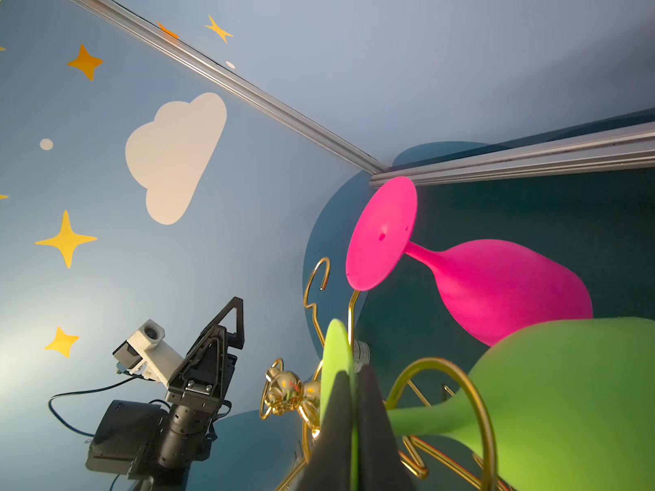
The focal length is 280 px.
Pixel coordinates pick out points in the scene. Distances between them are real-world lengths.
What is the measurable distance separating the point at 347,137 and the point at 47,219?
676 millimetres

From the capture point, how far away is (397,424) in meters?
0.098

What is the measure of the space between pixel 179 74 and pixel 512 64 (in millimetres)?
679

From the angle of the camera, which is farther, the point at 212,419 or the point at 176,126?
the point at 176,126

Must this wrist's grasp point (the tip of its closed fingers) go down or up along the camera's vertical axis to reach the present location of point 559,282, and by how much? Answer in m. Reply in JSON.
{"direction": "up", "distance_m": 0.019}

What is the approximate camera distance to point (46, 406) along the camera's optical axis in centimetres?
67.4

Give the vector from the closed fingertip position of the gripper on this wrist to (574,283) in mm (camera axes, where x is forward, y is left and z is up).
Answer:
(98, -180, 17)

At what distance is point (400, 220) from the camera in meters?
0.164

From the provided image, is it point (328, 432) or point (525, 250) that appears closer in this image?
point (328, 432)

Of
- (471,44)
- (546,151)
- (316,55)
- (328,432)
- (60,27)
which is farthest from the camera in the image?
(60,27)

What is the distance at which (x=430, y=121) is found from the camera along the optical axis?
465 mm

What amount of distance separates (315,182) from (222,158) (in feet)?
0.783

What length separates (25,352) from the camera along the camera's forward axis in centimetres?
64.8

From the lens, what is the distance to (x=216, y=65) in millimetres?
629

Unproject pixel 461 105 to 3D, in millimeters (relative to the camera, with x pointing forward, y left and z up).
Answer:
(386, -202, 197)

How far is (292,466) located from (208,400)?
65.6 centimetres

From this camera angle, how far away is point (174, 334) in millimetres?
722

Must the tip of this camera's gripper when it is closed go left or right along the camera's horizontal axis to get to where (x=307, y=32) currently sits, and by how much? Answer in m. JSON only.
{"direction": "left", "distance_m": 0.035}

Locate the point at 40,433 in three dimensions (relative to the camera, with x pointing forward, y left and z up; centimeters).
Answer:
(68.0, 61.6, -37.8)

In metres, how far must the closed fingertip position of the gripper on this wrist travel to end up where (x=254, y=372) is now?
0.777

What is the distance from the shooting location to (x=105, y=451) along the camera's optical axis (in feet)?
1.234

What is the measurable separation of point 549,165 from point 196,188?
701 mm

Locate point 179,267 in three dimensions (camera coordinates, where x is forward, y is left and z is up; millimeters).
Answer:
(704, 355, -47)

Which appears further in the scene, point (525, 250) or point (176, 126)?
point (176, 126)

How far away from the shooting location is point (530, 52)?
26.3 centimetres

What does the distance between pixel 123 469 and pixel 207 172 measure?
1.729ft

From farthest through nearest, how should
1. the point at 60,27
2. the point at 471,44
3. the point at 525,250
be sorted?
the point at 60,27, the point at 471,44, the point at 525,250
